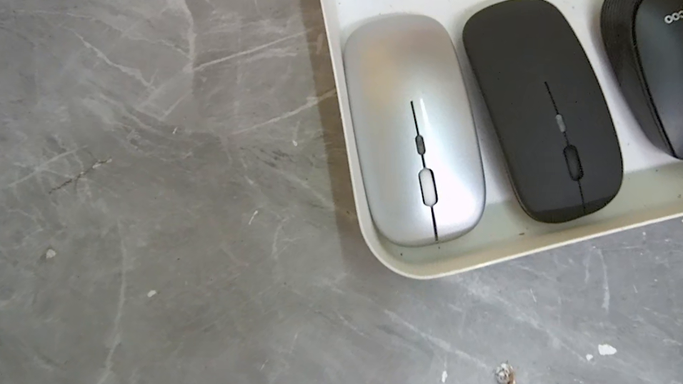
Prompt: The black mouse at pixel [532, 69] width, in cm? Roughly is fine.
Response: 6 cm or so.

